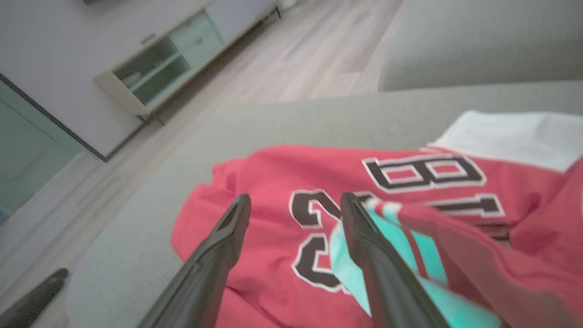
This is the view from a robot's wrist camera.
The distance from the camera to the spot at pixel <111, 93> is 167.2 centimetres.
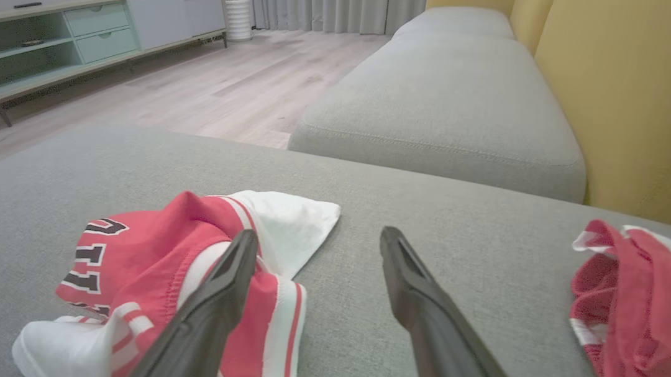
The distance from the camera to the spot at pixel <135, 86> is 200.5 centimetres.
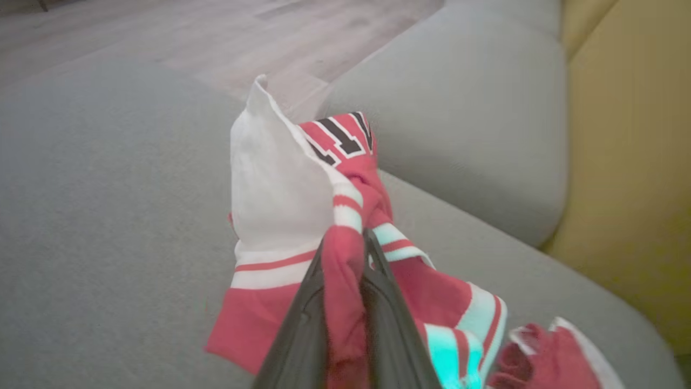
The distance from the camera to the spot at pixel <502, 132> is 56.3 centimetres.
